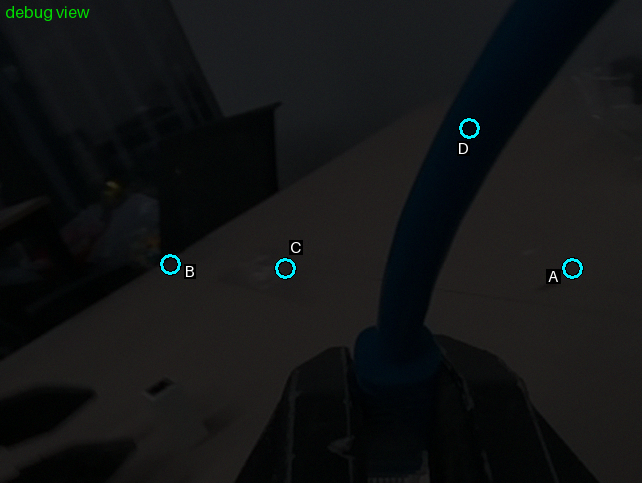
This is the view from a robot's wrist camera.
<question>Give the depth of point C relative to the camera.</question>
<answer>approx. 54.2 cm</answer>
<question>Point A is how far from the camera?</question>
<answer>approx. 36.5 cm</answer>
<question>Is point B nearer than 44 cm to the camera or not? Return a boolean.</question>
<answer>false</answer>
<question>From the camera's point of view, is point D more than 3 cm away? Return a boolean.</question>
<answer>true</answer>
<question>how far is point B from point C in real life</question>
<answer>approx. 19.1 cm</answer>
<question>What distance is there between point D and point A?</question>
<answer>approx. 32.4 cm</answer>
